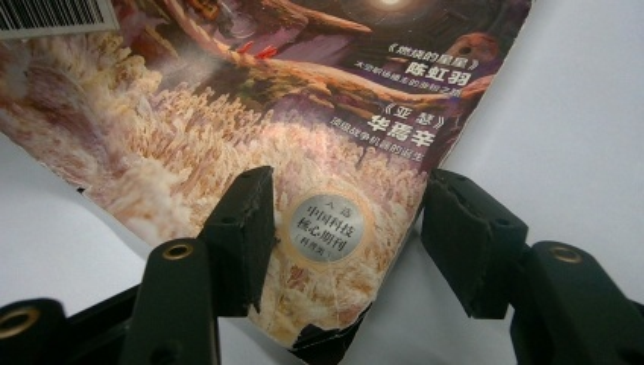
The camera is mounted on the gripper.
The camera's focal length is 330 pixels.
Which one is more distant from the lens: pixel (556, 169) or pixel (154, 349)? Pixel (556, 169)
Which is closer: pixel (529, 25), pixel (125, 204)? Pixel (125, 204)
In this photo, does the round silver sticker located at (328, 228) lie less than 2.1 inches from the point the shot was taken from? No
